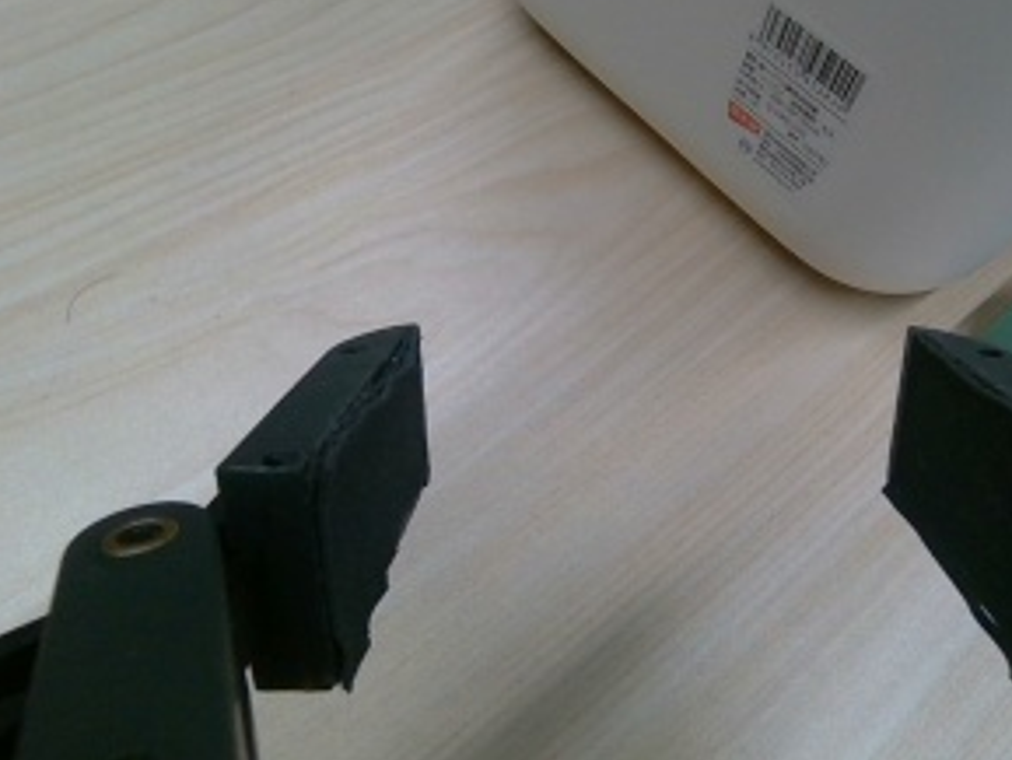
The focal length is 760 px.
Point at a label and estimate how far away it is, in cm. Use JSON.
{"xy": [796, 85], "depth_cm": 15.0}
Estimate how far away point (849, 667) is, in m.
0.147
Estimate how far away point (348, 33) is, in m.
0.221
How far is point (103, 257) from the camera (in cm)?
17.5
